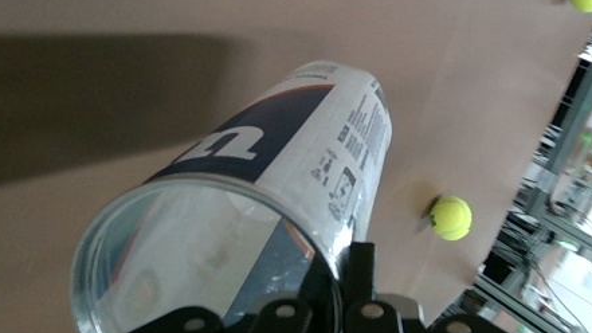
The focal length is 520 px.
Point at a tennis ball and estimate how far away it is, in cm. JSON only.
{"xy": [450, 214], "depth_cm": 80.7}
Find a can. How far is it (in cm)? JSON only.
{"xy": [269, 198], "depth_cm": 14.3}
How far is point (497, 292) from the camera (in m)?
1.429
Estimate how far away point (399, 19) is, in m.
0.486
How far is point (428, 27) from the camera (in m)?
0.542
